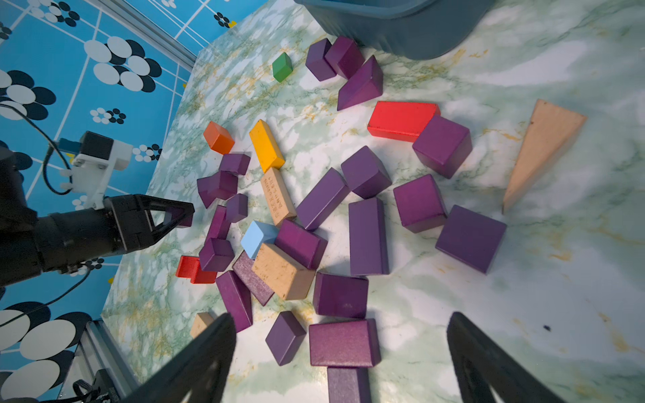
The small purple cube at <285, 338>: how wide? Answer: 3.0 centimetres, roughly.
Let me know the depth of the purple brick at <330, 190>. Answer: That's 22.4 centimetres.
How far from the camera would you say the small purple cube at <285, 338> is? Answer: About 20.2 centimetres.
